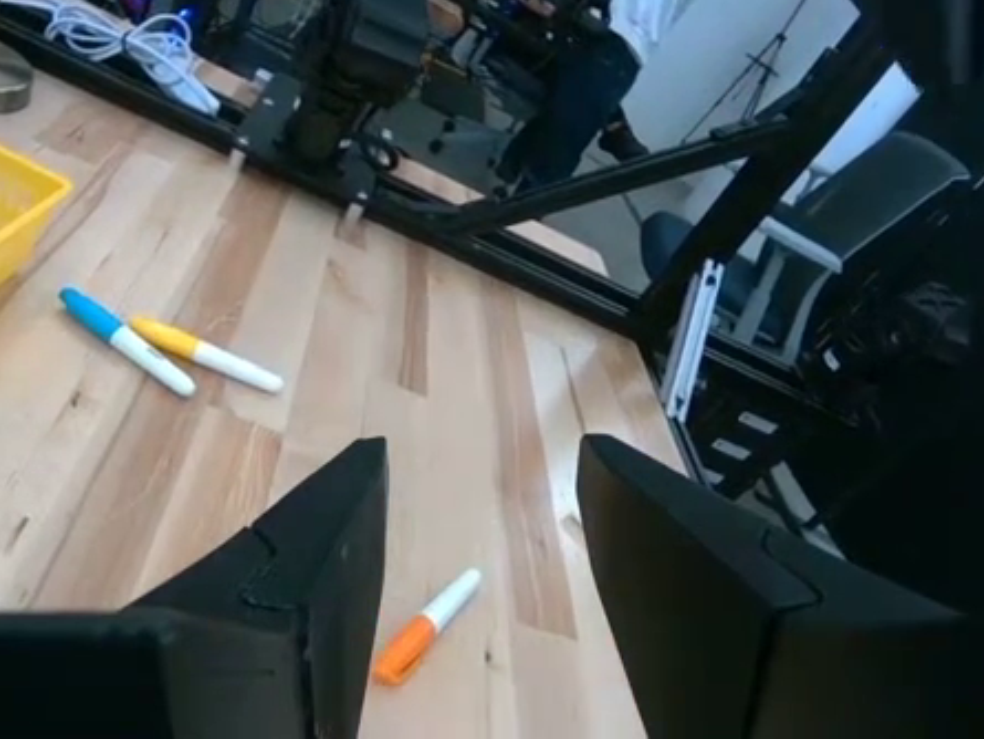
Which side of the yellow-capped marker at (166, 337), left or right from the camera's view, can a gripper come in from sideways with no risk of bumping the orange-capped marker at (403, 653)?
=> left
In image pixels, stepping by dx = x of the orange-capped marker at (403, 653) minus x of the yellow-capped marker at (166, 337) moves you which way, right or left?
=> right
